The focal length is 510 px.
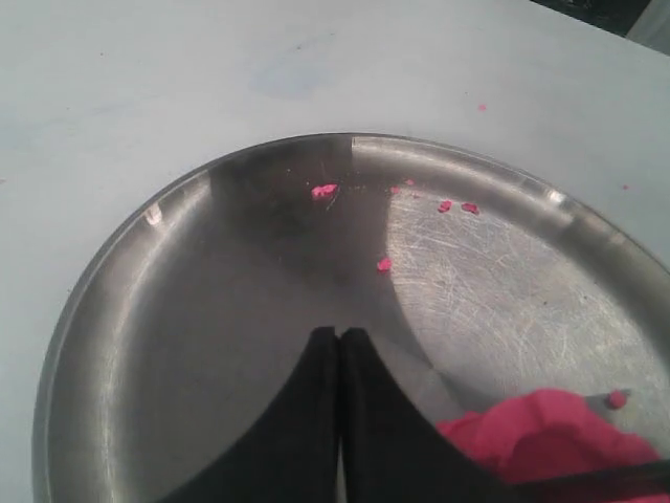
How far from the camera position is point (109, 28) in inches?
12.82

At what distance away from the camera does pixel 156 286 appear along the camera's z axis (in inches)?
7.30

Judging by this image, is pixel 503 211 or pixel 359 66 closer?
pixel 503 211

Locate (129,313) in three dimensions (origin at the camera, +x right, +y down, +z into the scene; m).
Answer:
(-0.068, 0.029, 0.173)

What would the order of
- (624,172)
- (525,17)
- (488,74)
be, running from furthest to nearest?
1. (525,17)
2. (488,74)
3. (624,172)

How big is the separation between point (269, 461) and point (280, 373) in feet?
0.38

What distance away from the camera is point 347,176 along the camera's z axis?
10.54 inches

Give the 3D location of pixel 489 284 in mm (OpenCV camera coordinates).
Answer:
(72, 26, 239)

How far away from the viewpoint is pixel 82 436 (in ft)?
0.47

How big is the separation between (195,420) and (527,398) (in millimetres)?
102

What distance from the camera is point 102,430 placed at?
14.8 cm

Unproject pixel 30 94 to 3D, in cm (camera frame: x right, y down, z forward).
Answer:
(-15.3, -6.7, 26.3)

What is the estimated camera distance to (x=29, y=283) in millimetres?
188

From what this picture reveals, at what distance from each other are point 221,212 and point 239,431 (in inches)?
3.64

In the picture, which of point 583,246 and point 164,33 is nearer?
point 583,246

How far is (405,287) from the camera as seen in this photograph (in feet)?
0.75

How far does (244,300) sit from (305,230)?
5.1cm

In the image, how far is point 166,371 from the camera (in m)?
0.17

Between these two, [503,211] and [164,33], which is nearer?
[503,211]

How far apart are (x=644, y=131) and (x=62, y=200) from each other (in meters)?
0.38

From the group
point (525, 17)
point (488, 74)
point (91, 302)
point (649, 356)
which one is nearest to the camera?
point (91, 302)

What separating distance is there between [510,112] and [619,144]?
0.252ft

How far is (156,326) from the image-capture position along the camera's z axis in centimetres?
17.7
